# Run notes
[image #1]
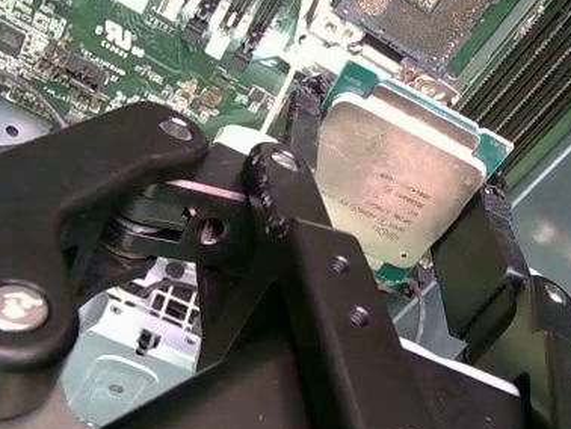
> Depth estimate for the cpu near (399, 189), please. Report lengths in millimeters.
about 148mm
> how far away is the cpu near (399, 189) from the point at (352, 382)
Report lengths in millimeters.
about 86mm
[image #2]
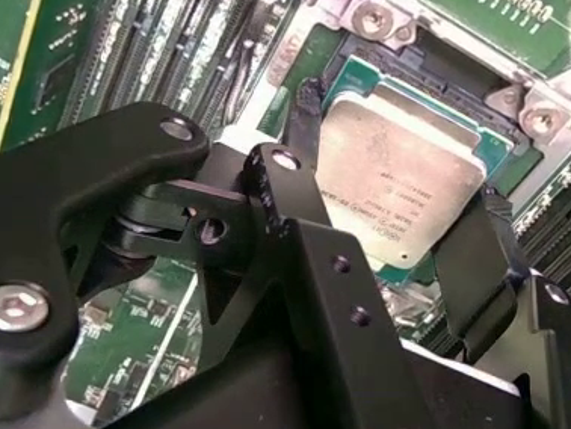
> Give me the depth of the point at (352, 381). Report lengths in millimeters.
about 68mm
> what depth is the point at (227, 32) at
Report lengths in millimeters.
about 137mm
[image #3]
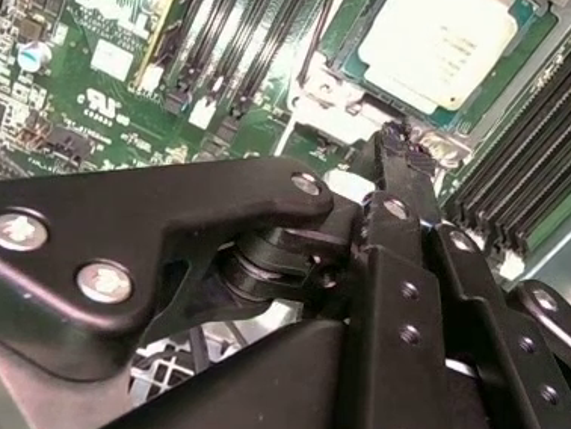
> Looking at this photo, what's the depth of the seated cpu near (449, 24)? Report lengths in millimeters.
about 190mm
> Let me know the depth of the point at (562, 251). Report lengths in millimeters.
about 234mm
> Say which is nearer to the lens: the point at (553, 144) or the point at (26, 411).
the point at (26, 411)
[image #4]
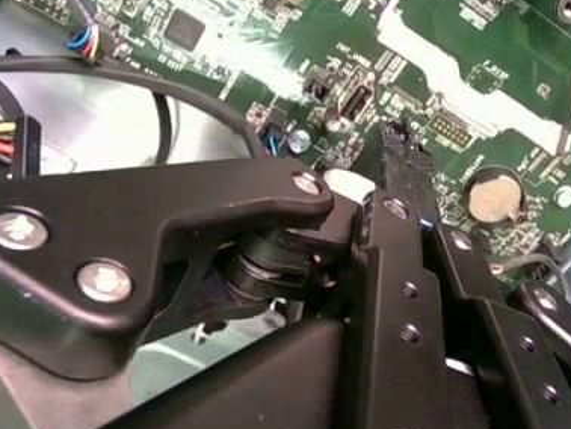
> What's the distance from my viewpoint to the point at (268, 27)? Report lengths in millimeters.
about 194mm
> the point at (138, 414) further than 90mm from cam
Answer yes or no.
no
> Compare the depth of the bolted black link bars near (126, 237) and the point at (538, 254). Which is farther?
the point at (538, 254)
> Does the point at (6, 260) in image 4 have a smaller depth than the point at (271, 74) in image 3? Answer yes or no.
yes
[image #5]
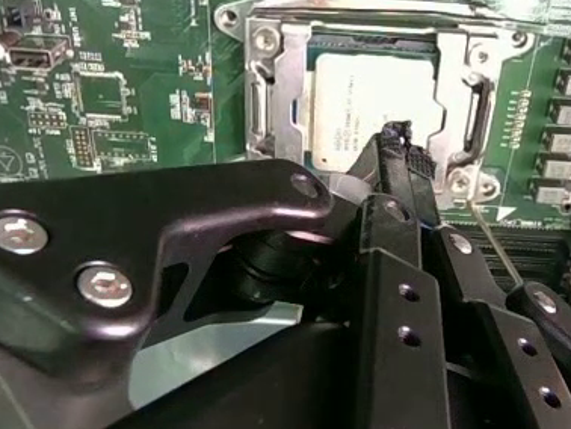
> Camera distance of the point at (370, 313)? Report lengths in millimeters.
about 86mm
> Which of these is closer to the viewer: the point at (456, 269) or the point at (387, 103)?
the point at (456, 269)
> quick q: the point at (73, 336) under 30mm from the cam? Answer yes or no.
no
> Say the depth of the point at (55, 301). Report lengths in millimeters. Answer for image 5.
about 70mm
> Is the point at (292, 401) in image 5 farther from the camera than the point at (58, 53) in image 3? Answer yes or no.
no
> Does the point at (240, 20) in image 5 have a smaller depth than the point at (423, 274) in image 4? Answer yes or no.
no
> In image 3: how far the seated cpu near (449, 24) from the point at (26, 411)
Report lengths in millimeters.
about 170mm
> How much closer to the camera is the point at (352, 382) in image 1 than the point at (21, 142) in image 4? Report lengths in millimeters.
116mm
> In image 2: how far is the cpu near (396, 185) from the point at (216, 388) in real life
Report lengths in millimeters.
about 83mm
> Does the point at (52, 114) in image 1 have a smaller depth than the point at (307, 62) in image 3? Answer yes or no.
no
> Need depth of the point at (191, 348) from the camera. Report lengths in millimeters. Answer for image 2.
about 204mm
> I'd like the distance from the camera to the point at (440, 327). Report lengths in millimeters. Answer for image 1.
about 281mm
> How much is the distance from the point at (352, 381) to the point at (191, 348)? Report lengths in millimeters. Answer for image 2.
about 144mm
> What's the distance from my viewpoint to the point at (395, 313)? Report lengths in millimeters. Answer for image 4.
about 86mm
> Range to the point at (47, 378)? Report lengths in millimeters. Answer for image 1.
about 65mm
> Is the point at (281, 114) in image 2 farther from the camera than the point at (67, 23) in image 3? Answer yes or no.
no
